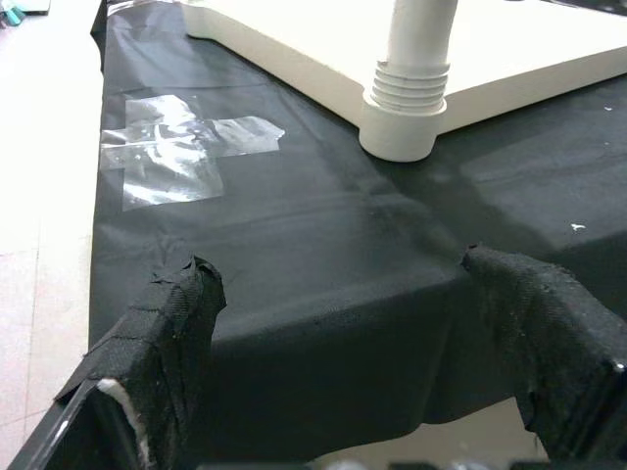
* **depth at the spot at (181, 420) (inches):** 3.1
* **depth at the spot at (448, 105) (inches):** 11.2
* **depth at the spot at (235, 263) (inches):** 7.9
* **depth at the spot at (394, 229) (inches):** 8.9
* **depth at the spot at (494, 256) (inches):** 3.7
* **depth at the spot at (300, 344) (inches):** 7.0
